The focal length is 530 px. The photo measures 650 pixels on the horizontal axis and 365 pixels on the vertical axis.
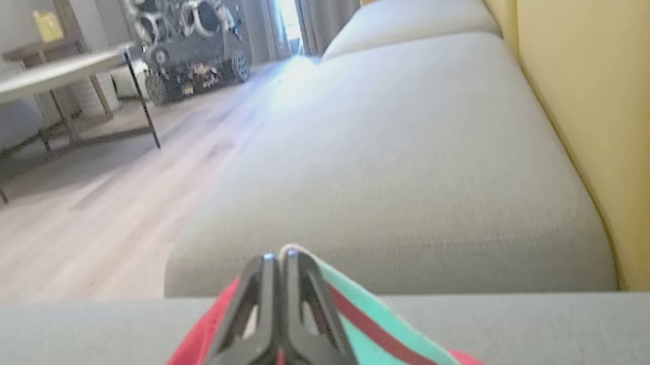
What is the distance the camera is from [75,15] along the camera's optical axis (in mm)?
3321

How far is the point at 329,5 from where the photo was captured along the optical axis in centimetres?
372.5

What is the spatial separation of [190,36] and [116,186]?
166.0 centimetres

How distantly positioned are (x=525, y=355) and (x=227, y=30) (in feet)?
11.03

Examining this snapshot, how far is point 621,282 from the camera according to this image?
0.59 meters

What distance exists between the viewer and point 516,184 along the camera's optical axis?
66.8 cm

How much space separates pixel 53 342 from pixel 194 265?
22.4cm

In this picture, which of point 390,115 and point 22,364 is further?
point 390,115

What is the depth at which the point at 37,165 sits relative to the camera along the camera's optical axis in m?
2.61

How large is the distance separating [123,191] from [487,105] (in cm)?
152.7

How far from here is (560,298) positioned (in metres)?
0.44

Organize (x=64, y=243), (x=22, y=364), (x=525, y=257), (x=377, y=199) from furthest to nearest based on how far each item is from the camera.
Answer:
(x=64, y=243) → (x=377, y=199) → (x=525, y=257) → (x=22, y=364)

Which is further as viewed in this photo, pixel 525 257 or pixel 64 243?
pixel 64 243

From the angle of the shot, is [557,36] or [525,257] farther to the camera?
[557,36]

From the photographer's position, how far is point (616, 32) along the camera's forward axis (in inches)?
23.00

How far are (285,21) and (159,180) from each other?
2155 millimetres

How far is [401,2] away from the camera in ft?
7.90

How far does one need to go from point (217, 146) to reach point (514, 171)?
1.76m

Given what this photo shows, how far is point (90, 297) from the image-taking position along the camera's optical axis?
1297 millimetres

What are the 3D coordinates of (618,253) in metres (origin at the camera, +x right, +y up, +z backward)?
(0.321, -0.079, -0.600)

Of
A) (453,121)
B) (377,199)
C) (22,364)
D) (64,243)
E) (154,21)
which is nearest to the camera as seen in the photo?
(22,364)

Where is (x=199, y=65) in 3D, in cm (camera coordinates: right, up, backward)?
(-82.0, 75.6, -341.8)

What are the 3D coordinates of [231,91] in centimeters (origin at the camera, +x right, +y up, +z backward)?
(-58.6, 56.3, -327.2)
